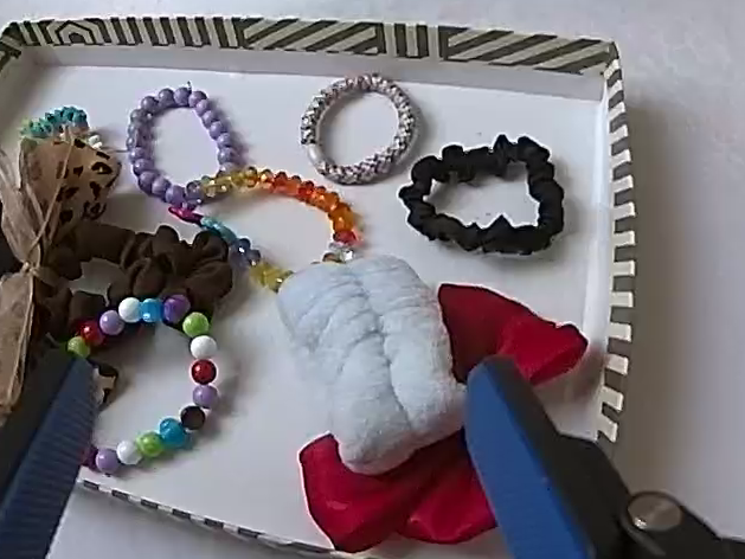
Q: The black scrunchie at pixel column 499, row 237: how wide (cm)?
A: Something like 6.8 cm.
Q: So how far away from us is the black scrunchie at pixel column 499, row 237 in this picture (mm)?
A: 263 mm from the camera.
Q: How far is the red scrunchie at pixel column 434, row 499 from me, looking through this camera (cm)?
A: I'd estimate 20.3 cm.
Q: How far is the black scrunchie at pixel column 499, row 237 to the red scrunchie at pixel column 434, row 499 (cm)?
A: About 10.3 cm apart.
